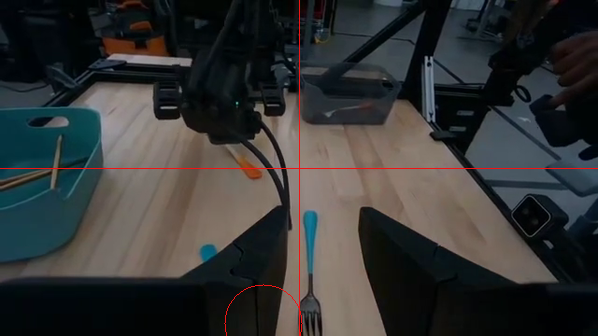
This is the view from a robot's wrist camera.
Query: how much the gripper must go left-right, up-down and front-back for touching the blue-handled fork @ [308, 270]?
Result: left 0.2 cm, down 16.0 cm, forward 17.6 cm
